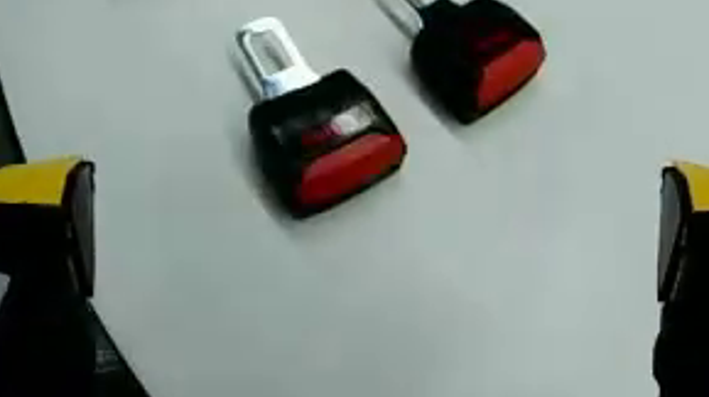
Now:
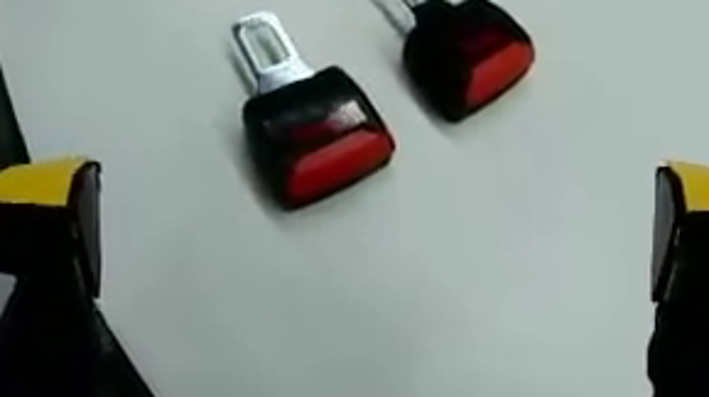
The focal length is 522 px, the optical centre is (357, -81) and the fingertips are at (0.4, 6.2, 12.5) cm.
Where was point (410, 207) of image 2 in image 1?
[423, 211]
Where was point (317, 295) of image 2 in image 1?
[329, 299]
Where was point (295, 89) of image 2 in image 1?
[302, 94]
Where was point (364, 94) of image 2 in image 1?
[373, 97]
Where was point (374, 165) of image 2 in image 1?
[386, 169]
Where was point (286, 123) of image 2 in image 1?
[294, 129]
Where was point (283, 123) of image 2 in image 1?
[291, 129]
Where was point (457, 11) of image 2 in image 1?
[464, 11]
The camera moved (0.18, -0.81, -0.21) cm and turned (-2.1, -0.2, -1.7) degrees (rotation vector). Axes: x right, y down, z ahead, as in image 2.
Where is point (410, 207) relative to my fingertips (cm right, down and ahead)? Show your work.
Match in image 1: (423, 211)
Lens distortion: large, but it has little effect on this depth
With the camera's turn undone = (423, 211) rotated by (2.1, 0.2, 1.7) degrees = (415, 188)
Parallax in y = 188 - 207 = -19 px
Pixels from centre = 188 - (-81) = 269 px
Depth = (focal length · move down - pixels from centre · move ahead) / parallax = (522 · (-0.81) - 269 · (-0.21)) / (-19) = (-422.82 - (-56.49)) / (-19) = -366.33 / (-19) = 19.3 cm
Right of the camera ≈ 2.2 cm
Down from the camera ≈ 12.0 cm
From the fingertips = (right, down, depth) - fingertips = (2.2, 12.0, 19.3) - (0.4, 6.2, 12.5) = (1.8, 5.8, 6.8) cm
Would closing now pinch that exact spot? no
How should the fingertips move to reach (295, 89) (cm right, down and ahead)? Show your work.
Match in image 1: (302, 94)
Lens distortion: small
With the camera's turn undone = (302, 94) rotated by (2.1, 0.2, 1.7) degrees = (300, 71)
Parallax in y = 71 - 89 = -18 px
Pixels from centre = 71 - (-81) = 152 px
Depth = (focal length · move down - pixels from centre · move ahead) / parallax = (522 · (-0.81) - 152 · (-0.21)) / (-18) = (-422.82 - (-31.92)) / (-18) = -390.9 / (-18) = 21.7 cm
Right of the camera ≈ -2.7 cm
Down from the camera ≈ 7.4 cm
From the fingertips = (right, down, depth) - fingertips = (-2.7, 7.4, 21.7) - (0.4, 6.2, 12.5) = (-3.1, 1.2, 9.2) cm
Would closing now pinch that exact spot? no
